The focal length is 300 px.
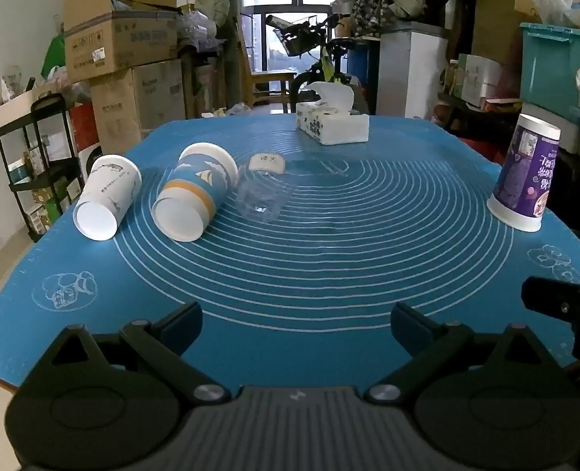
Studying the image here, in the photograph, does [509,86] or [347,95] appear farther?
[509,86]

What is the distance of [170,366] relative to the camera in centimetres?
6.9

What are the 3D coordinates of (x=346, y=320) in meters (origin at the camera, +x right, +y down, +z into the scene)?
(0.036, 0.055, 0.187)

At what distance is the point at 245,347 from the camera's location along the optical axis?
171mm

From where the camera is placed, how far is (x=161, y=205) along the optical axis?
0.790 feet

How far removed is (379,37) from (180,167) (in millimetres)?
2122

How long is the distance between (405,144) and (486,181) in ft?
0.561

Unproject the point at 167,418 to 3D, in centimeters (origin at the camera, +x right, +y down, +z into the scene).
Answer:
(-2.6, 3.8, 5.0)

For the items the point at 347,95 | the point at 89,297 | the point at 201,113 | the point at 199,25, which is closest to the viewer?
the point at 89,297

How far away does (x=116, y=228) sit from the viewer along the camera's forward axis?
0.259 meters

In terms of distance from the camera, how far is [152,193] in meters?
0.346

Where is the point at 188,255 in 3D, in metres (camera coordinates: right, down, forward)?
(-0.087, 0.017, 0.245)

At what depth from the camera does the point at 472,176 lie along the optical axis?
38.6 cm

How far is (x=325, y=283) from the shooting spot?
21.6 cm

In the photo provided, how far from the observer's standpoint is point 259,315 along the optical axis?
0.193m

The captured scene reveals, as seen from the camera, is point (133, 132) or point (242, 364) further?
point (133, 132)

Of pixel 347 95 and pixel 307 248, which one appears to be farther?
pixel 347 95

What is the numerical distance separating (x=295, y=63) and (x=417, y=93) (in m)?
1.930

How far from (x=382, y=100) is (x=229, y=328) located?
6.825 ft

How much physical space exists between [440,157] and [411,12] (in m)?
1.777

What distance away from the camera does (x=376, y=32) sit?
1724mm

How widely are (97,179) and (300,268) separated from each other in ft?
0.724

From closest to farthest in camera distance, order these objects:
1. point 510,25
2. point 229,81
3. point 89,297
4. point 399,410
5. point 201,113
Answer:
1. point 399,410
2. point 89,297
3. point 510,25
4. point 201,113
5. point 229,81
